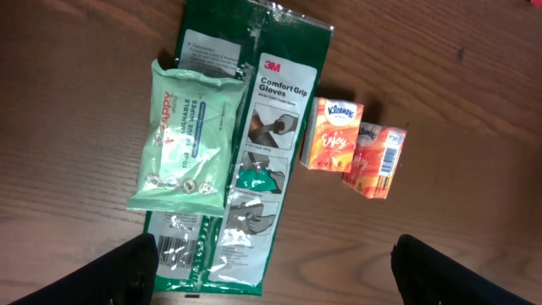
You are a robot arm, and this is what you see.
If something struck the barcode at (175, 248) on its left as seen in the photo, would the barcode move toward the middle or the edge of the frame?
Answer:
the middle
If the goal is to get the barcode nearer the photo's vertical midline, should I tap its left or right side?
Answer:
left
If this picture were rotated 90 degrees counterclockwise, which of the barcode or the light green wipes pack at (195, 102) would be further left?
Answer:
the light green wipes pack
